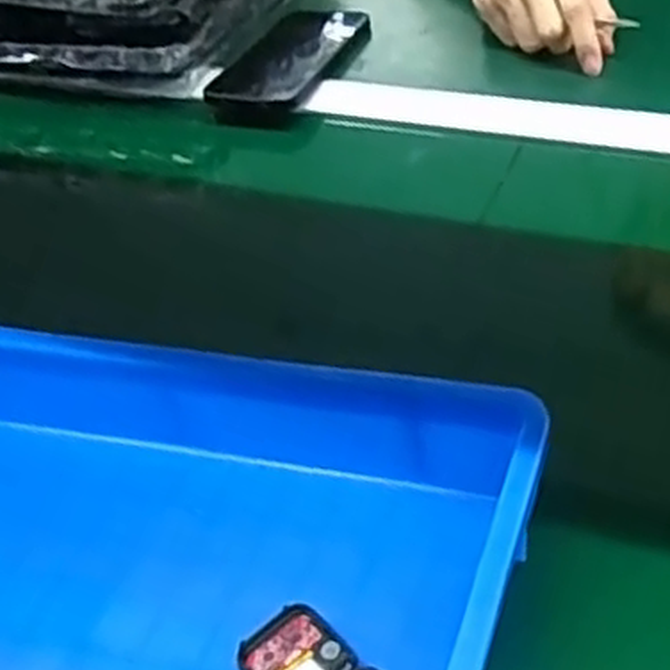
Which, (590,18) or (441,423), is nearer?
(441,423)

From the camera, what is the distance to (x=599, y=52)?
73.0cm

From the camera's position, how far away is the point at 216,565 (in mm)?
463

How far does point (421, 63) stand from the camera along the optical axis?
2.677 ft

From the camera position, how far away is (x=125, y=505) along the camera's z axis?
0.501 metres

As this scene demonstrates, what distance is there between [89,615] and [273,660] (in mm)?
90

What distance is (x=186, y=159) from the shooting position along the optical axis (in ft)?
2.776

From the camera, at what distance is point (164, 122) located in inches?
32.61

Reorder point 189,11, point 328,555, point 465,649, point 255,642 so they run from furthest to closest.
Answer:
point 189,11, point 328,555, point 255,642, point 465,649

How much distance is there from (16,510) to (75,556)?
0.144 ft

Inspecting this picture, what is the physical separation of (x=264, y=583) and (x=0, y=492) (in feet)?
0.475

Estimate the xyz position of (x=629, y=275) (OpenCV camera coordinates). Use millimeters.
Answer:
(349, -71, 1176)

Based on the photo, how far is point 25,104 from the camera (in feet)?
2.878

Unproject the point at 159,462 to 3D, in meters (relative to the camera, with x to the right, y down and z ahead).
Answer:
(-0.086, 0.064, 0.521)

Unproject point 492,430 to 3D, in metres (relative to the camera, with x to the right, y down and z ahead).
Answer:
(0.068, 0.041, 0.430)

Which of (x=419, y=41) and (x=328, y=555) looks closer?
(x=328, y=555)

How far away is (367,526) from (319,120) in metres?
0.389

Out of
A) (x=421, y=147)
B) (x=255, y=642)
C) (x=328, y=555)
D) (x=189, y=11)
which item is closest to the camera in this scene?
(x=255, y=642)

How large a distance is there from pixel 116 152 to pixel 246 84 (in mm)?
120

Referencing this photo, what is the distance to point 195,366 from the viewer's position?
0.480 m

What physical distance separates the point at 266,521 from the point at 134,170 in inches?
17.72

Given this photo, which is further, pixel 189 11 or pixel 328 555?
pixel 189 11

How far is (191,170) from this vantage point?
0.872 m
